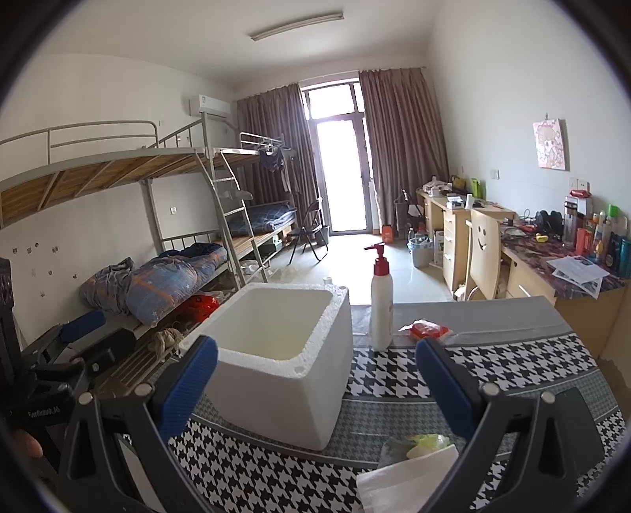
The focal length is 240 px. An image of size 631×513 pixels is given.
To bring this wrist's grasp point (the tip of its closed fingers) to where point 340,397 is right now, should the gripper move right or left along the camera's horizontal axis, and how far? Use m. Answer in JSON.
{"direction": "right", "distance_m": 0.034}

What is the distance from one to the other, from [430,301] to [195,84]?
4200mm

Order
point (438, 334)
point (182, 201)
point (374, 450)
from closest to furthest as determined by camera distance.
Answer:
1. point (374, 450)
2. point (438, 334)
3. point (182, 201)

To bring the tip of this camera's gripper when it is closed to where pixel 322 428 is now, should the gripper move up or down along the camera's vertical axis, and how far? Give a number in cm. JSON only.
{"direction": "down", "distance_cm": 14.7}

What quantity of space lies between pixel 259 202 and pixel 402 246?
2492mm

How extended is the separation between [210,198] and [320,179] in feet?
5.86

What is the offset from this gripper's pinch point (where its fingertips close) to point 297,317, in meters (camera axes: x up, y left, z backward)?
(-0.038, 0.030, -0.236)

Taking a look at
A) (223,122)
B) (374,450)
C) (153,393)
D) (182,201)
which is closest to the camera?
(153,393)

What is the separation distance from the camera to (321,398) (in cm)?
22.6

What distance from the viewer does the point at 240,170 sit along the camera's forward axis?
3.82 meters

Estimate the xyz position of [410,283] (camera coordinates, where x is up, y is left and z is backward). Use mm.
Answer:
(-144, -917, -2223)

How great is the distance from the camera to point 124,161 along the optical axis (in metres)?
1.12

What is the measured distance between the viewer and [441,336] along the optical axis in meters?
0.40

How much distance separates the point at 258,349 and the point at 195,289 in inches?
53.47

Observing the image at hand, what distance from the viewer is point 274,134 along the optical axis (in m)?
3.54

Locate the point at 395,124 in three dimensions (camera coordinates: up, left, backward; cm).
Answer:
(220.1, -120.6, -306.8)

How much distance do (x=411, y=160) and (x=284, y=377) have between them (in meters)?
3.80

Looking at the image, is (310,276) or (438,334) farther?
(310,276)

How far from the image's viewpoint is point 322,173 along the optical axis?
12.402ft

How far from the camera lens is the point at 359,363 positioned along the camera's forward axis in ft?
1.33

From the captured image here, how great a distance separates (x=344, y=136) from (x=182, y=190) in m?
2.60

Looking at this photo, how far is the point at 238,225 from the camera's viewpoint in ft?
10.38

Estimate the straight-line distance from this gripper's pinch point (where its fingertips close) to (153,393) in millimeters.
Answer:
89

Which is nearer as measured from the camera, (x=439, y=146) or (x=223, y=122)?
(x=439, y=146)

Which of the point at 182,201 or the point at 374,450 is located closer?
the point at 374,450

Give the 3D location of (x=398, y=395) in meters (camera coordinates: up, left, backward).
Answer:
(-0.196, -0.126, -0.320)

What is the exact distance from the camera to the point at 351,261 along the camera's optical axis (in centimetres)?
294.2
